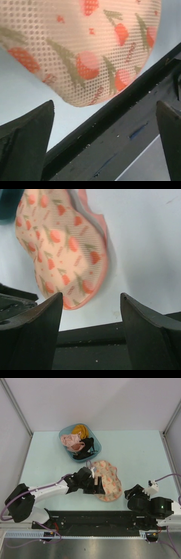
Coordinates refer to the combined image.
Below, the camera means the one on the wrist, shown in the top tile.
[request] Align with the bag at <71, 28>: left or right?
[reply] Left.
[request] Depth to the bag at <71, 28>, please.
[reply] 14.3 cm.
